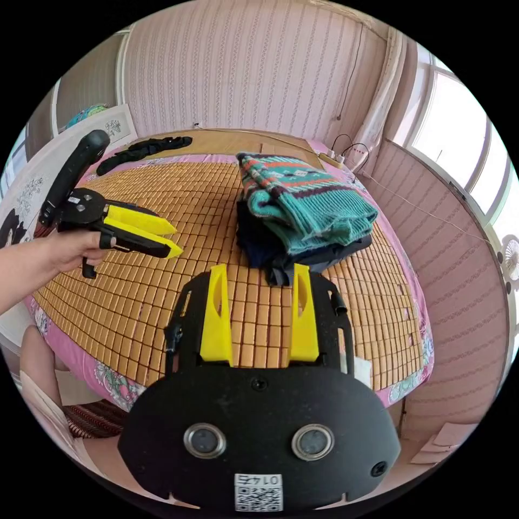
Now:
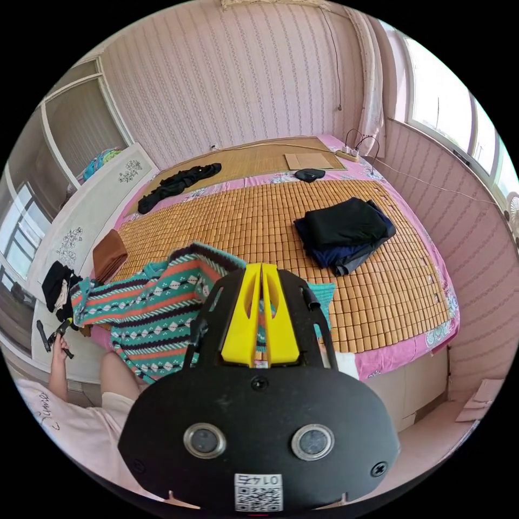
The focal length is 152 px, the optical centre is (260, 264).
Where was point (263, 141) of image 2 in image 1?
[247, 130]
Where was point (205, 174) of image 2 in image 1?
[172, 145]
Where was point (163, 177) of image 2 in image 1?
[135, 142]
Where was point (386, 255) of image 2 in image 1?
[353, 272]
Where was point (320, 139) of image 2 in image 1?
[308, 142]
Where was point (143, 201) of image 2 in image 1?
[103, 163]
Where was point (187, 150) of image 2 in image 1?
[170, 121]
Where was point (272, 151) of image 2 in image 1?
[251, 138]
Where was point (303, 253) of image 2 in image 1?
[232, 244]
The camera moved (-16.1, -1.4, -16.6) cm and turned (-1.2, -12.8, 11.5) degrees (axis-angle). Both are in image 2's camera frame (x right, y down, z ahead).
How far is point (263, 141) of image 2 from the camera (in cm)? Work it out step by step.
Match in image 1: (247, 130)
Lens distortion: too large to triangulate
Estimated depth ≈ 138.2 cm
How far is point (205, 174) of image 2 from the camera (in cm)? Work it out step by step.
Match in image 1: (172, 145)
Lens distortion: too large to triangulate
Estimated depth ≈ 110.0 cm
